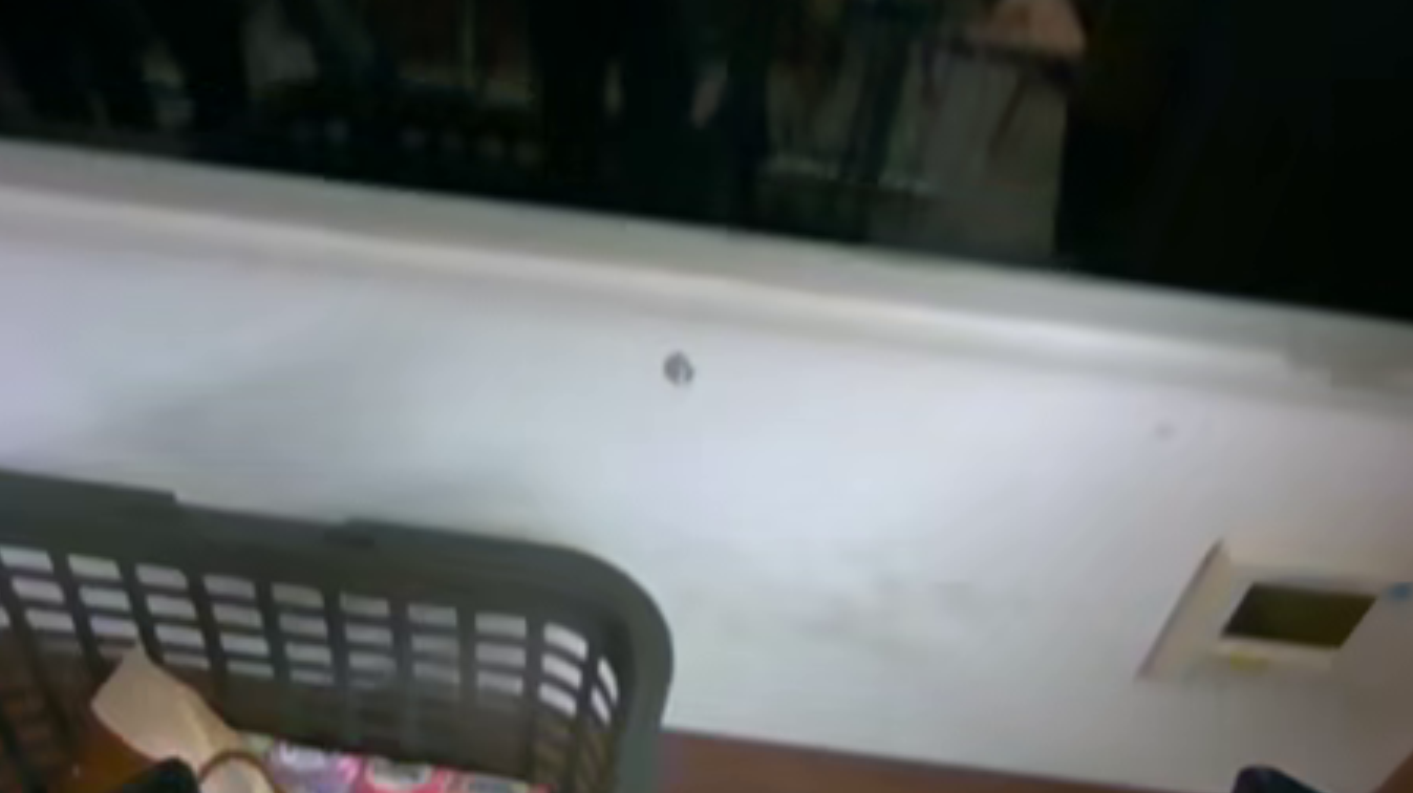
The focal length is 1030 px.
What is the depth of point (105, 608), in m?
0.550
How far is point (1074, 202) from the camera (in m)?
0.528
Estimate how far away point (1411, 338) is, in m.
0.553
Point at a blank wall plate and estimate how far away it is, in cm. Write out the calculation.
Pixel: (1288, 612)
Edges: (1175, 610), (1398, 610)
Size in pixels = 1398 − 1175 = 223 px
Physical size ≈ 14.3 cm
Distance from the camera = focal length × physical size / size in pixels = 1030 × 14.3 / 223 = 66.0 cm
